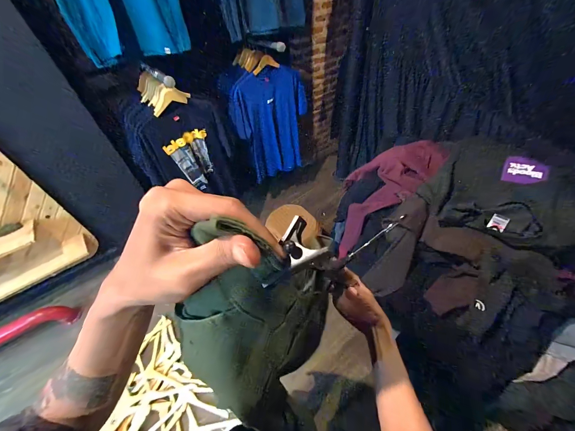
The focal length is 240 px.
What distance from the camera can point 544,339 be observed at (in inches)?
28.44

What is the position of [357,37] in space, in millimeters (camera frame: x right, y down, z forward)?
(496, -1267, 1721)

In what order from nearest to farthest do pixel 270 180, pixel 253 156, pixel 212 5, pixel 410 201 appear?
1. pixel 410 201
2. pixel 212 5
3. pixel 253 156
4. pixel 270 180

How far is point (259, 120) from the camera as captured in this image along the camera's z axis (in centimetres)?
161.0

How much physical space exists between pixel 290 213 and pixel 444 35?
3.882 ft

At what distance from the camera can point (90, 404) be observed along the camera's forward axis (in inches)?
9.57

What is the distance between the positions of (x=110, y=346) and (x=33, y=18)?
1.513 metres

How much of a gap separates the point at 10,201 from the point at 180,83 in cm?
115.5

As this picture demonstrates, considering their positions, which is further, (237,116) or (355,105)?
(355,105)

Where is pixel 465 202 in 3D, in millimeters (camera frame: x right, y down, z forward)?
(484, -35, 659)

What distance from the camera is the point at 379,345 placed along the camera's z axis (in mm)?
405

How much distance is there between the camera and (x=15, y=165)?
1286mm

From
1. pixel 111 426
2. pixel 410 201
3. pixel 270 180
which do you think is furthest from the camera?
pixel 270 180

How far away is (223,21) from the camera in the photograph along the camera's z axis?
113.5cm

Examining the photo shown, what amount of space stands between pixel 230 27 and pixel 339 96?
45.73 inches

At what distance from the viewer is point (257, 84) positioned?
148.3 cm

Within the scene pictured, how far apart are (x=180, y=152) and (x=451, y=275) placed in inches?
52.63

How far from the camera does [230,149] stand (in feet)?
5.177

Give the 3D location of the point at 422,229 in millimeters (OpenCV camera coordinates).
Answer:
(429, 45, 770)

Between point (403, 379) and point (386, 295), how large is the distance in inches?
20.06

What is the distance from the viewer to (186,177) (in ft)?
4.551

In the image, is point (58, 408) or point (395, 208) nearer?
point (58, 408)

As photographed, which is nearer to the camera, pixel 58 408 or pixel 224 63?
pixel 58 408
